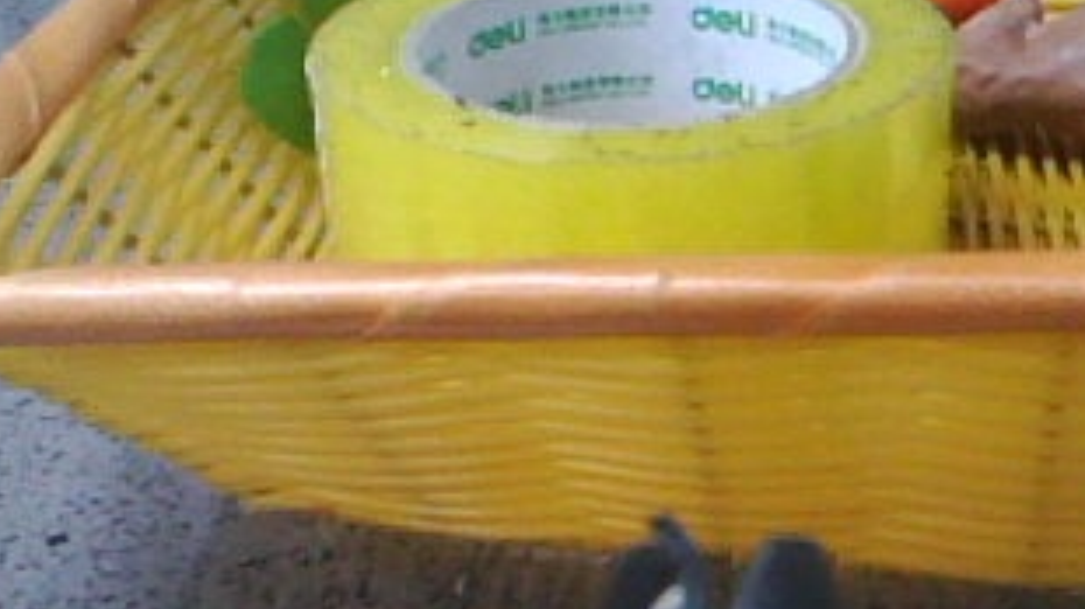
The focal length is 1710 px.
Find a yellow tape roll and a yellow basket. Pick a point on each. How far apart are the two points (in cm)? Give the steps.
Yellow tape roll: at (652, 96), depth: about 34.6 cm
Yellow basket: at (1055, 400), depth: about 20.1 cm
Offset in the image plane: about 6.8 cm
Depth offset = 34.6 - 20.1 = 14.5 cm
Straight-line distance = sqrt(offset in the image plane^2 + depth offset^2) = sqrt(6.8^2 + 14.5^2) = 16.0 cm
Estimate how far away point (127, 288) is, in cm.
20.0
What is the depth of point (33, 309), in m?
0.20
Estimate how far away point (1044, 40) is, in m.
0.36
